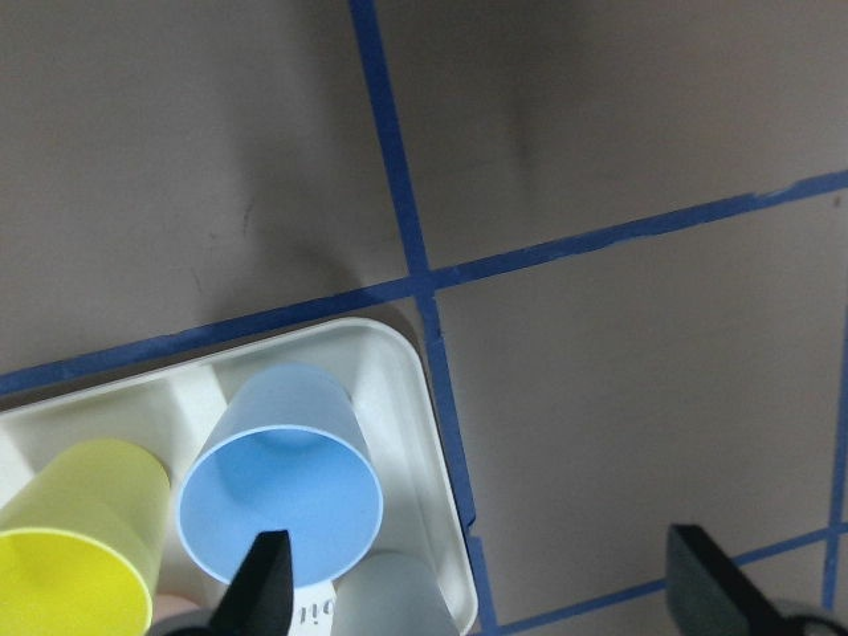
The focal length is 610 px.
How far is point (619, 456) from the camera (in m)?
0.35
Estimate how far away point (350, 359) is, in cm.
30.2
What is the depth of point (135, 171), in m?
0.26
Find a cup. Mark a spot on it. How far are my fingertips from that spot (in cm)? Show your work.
Where the fingertips would meet: at (475, 540), depth ≈ 16.0 cm
Cup: at (284, 464), depth ≈ 30.1 cm
Forward = object depth − fingertip depth = 30.1 − 16.0 = 14.1 cm
Right of the fingertips ≈ -8.3 cm
Down from the fingertips ≈ 1.3 cm
Straight-line distance = √(forward² + right² + down²) = √(14.1² + (-8.3)² + 1.3²) = 16.4 cm
